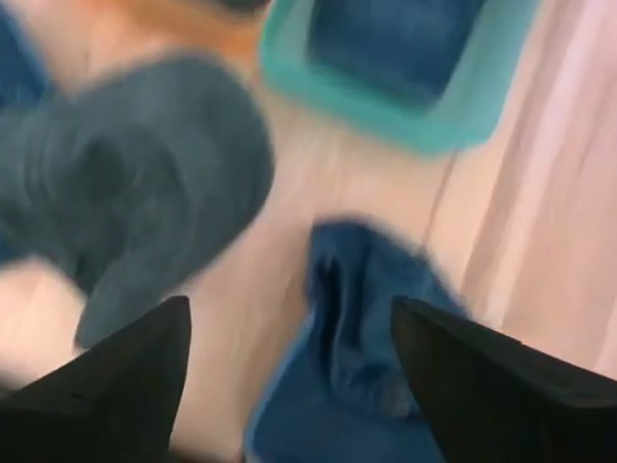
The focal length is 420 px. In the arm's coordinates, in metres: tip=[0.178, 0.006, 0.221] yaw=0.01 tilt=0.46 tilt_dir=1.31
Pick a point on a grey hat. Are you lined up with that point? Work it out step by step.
Grey hat: at (122, 180)
Spot straight below the gripper: (223, 286)
Offset right in the picture: about -0.071 m
Offset up in the picture: about 0.071 m
Picture right, in the arm's axes = (cos(yaw), sin(yaw)) = (cos(0.01), sin(0.01)) = (1.000, 0.010)
Picture up, in the arm's axes = (-sin(yaw), cos(yaw)) = (-0.010, 1.000)
Move = offset right * picture right + offset up * picture up = -0.071 * (1.000, 0.010) + 0.071 * (-0.010, 1.000) = (-0.072, 0.070) m
Goal = tip + move = (0.178, 0.006) + (-0.072, 0.070) = (0.106, 0.076) m
Distance to move = sqrt((-0.072)^2 + 0.070^2) = 0.100 m
Lined up (within 0.02 m)? 0.100 >= 0.02, so no
